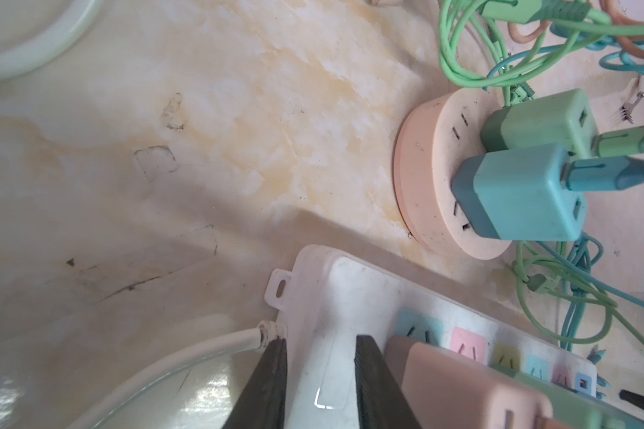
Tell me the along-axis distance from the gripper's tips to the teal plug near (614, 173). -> 0.036 m
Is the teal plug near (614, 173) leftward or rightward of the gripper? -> Right
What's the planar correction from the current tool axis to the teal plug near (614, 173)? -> 0.114 m right, then 0.047 m up
